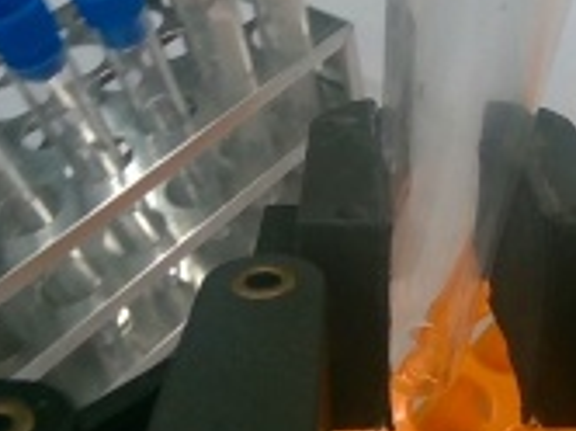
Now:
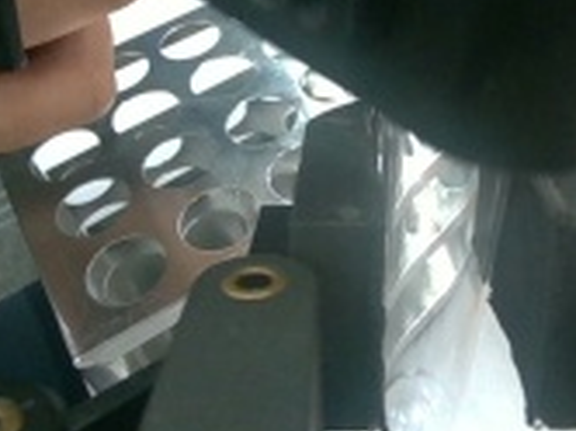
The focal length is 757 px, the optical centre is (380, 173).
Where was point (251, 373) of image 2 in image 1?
on the gripper
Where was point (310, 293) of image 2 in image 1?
on the gripper
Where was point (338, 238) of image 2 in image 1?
moved
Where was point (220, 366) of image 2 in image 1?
on the gripper
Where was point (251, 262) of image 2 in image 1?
on the gripper
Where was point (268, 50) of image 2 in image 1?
out of view
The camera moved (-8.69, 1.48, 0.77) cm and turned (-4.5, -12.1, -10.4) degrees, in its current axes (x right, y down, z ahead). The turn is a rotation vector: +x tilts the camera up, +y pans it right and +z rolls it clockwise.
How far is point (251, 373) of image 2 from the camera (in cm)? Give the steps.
Same point in image 1: it moves with the camera, so can't triangulate
Depth by eye ≈ 6.0 cm
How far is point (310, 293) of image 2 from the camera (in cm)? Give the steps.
Same point in image 1: it moves with the camera, so can't triangulate
Depth by eye ≈ 7.0 cm
